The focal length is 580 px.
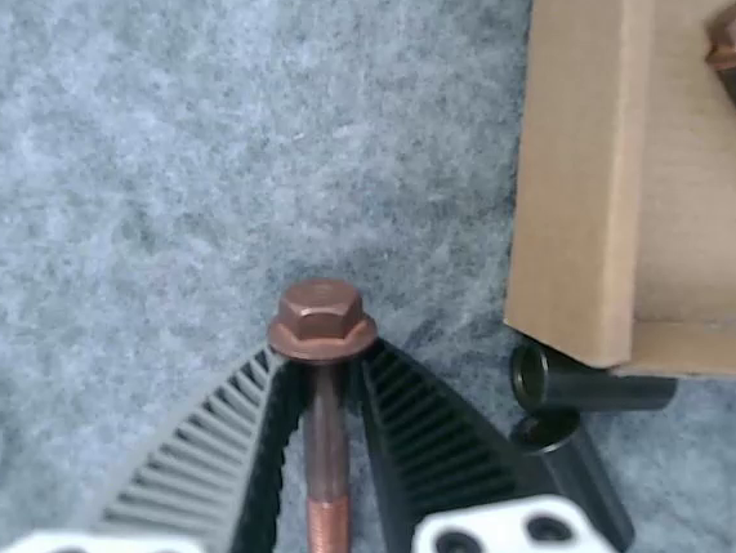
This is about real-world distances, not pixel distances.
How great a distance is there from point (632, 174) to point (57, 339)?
11.4cm

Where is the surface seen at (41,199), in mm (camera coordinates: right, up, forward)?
(-65, 15, 118)

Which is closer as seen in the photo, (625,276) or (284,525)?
(625,276)

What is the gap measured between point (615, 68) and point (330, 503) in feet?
0.324

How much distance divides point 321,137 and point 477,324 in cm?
5.3

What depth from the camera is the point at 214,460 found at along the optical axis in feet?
0.297

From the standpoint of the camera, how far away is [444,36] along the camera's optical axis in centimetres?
12.2

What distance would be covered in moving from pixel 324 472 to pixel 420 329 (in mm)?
37

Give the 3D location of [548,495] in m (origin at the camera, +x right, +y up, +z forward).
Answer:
(0.026, -0.031, 0.082)

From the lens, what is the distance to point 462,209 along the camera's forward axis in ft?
0.416

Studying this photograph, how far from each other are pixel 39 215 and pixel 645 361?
4.63 inches

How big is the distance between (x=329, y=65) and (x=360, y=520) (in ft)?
0.330

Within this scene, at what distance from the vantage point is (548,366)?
120mm

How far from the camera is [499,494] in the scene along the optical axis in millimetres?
83

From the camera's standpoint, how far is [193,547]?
0.238 ft

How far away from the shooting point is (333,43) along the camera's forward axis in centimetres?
12.0

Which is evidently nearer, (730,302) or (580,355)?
(580,355)

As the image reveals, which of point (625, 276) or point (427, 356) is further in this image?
point (427, 356)

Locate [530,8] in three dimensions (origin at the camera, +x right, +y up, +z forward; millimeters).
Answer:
(34, 57, 124)

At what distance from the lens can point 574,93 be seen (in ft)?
0.349

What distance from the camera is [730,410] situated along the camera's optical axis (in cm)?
14.1
